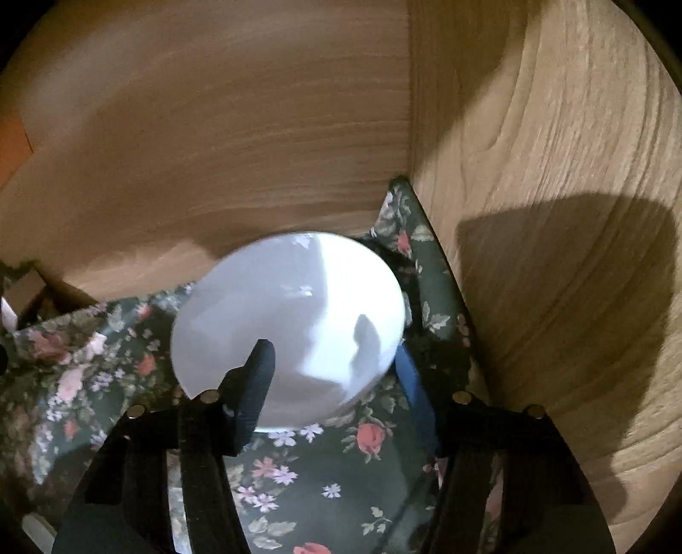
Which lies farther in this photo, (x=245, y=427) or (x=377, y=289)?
(x=377, y=289)

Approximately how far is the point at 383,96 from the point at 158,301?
0.273m

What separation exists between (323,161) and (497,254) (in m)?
0.136

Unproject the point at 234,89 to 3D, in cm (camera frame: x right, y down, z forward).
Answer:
(-6.3, -12.3, 12.7)

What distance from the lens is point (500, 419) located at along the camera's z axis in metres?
0.058

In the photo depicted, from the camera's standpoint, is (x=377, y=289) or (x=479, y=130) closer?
(x=479, y=130)

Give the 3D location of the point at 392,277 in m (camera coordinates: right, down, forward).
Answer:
(0.036, -0.002, 0.156)

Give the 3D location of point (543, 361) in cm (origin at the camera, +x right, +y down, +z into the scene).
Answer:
(8.2, 3.1, 7.5)

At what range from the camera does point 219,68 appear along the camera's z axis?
0.371ft

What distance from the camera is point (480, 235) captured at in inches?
4.45

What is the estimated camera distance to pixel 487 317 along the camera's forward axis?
0.380 feet

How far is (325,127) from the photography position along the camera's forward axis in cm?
16.0

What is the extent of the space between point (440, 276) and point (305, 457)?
0.134m

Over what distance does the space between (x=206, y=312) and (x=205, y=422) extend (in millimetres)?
123

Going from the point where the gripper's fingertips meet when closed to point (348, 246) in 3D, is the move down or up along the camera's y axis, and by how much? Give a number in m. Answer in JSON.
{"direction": "up", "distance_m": 0.061}

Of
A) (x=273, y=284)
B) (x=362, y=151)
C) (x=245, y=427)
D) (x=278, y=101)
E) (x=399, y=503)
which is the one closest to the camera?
(x=245, y=427)

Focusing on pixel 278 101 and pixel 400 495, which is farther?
pixel 278 101

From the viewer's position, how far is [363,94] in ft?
0.473

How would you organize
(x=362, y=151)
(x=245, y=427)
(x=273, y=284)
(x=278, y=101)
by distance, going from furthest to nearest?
1. (x=273, y=284)
2. (x=362, y=151)
3. (x=278, y=101)
4. (x=245, y=427)

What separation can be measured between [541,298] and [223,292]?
19.3 cm

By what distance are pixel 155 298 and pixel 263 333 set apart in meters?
0.141

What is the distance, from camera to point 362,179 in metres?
0.196

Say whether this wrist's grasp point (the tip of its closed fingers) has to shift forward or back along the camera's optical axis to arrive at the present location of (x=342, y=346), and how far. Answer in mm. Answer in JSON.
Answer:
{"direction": "forward", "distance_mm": 44}

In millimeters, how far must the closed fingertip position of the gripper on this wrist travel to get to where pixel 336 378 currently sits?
41

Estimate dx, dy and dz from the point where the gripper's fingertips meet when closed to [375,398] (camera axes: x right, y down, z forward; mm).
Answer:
(26, 37, 24)

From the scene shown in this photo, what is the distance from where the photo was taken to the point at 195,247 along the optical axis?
0.215 m

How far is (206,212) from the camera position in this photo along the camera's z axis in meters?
0.192
